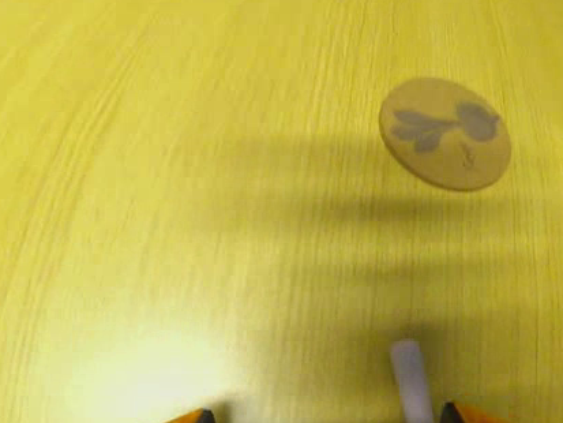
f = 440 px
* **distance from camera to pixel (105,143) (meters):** 0.219
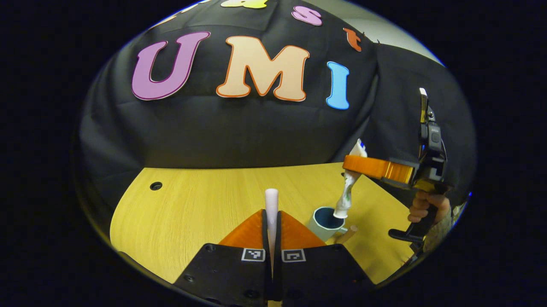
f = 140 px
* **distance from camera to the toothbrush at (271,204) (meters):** 0.128
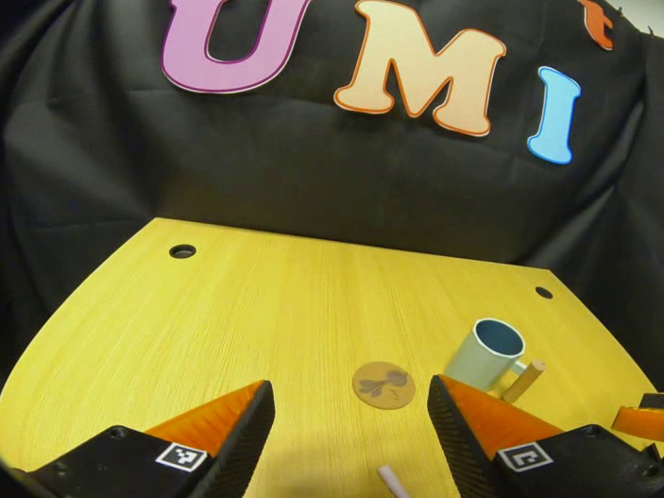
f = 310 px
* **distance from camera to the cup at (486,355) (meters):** 0.287
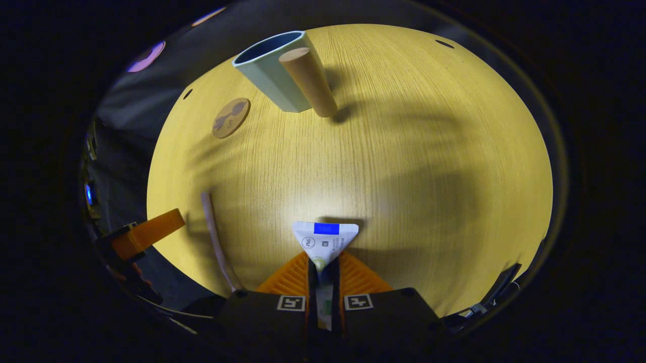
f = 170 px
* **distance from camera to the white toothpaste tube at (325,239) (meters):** 0.115
